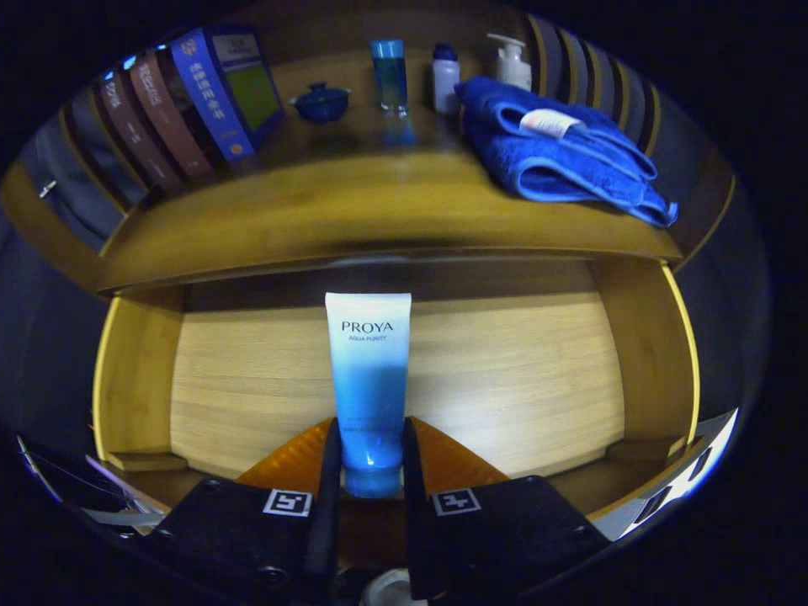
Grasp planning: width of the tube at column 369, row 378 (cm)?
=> 3.0cm.
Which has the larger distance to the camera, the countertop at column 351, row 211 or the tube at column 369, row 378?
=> The countertop.
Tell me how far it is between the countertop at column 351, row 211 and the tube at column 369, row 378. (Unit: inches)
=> 4.3in.
